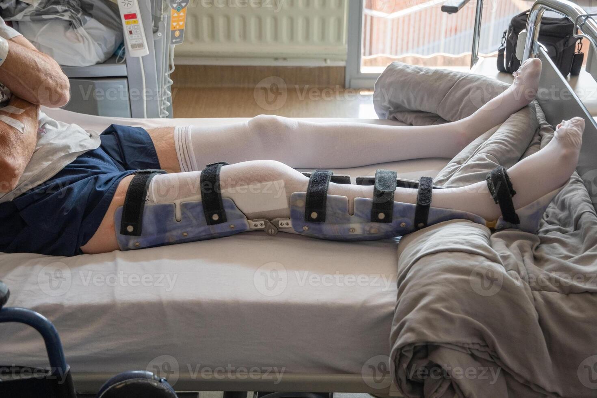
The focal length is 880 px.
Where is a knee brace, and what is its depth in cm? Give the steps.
Pixel: (308, 210)
Edge pixels: (114, 216), (547, 204)
Size in pixels = √((547 - 114)² + (216 - 204)²) = 433 px
Physical size ≈ 81.4 cm
Depth = focal length × physical size / size in pixels = 880 × 81.4 / 433 = 165.4 cm
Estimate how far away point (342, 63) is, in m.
3.604
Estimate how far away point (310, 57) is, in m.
3.575
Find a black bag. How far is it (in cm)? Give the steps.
Pixel: (547, 38)
Edge pixels: (501, 43), (581, 45)
Size in pixels = √((581 - 501)² + (45 - 43)²) = 80 px
Physical size ≈ 22.4 cm
Depth = focal length × physical size / size in pixels = 880 × 22.4 / 80 = 246.4 cm
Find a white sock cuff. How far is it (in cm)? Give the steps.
Pixel: (184, 148)
Edge pixels: (180, 126), (189, 170)
Size in pixels = √((189 - 180)² + (170 - 126)²) = 45 px
Physical size ≈ 9.7 cm
Depth = focal length × physical size / size in pixels = 880 × 9.7 / 45 = 189.7 cm
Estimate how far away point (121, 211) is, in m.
1.663
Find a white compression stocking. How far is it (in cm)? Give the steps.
Pixel: (285, 180)
Edge pixels: (148, 195), (572, 171)
Size in pixels = √((572 - 148)² + (195 - 171)²) = 425 px
Physical size ≈ 80.2 cm
Depth = focal length × physical size / size in pixels = 880 × 80.2 / 425 = 166.1 cm
